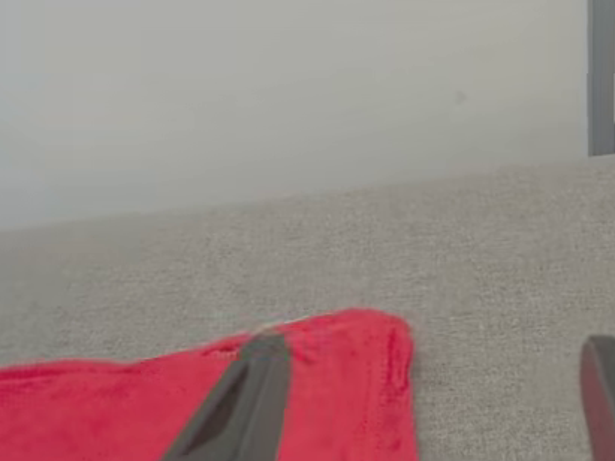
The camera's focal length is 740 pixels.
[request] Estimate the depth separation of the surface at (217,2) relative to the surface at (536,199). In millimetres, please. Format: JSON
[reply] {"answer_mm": 188}
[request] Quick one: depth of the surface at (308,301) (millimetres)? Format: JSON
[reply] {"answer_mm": 319}
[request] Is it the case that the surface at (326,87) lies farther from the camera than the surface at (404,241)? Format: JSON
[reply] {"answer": true}
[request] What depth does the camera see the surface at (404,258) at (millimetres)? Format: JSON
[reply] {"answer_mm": 329}
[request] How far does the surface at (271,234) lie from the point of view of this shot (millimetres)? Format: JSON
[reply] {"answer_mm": 370}
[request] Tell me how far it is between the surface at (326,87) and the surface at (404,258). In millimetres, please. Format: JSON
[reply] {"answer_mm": 268}
